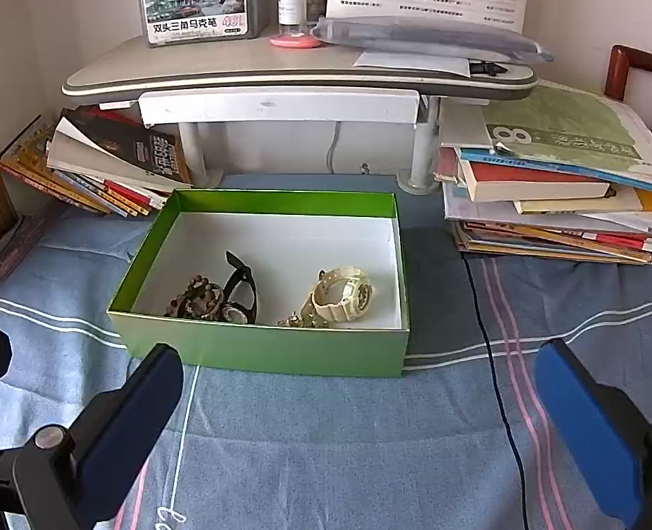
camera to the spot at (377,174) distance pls ~702 mm
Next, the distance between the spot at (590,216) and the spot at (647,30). ~401 mm
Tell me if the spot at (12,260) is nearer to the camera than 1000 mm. yes
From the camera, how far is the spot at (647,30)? ~474 mm
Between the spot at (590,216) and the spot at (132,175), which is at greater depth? the spot at (132,175)
